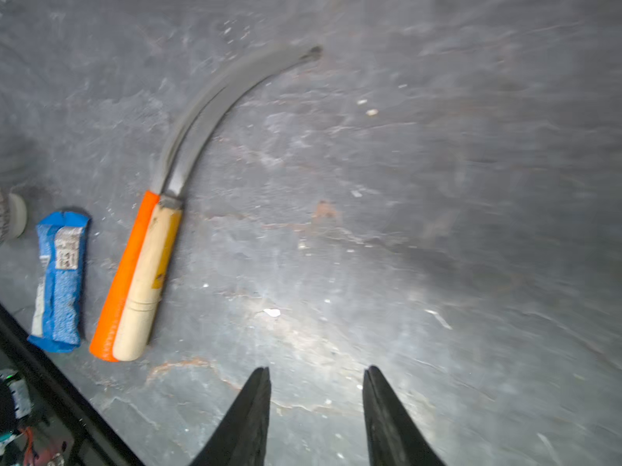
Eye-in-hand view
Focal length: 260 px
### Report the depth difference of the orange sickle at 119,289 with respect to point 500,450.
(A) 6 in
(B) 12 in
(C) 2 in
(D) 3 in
D

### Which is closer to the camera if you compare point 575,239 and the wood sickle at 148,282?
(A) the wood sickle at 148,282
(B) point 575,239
B

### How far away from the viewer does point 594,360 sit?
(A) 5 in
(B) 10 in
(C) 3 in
A

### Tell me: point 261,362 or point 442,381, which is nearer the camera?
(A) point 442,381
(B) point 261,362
A

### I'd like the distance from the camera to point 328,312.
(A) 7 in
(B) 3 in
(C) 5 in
A

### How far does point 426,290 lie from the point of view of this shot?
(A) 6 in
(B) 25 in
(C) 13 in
A

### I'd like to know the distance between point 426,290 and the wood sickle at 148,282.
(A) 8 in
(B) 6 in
A

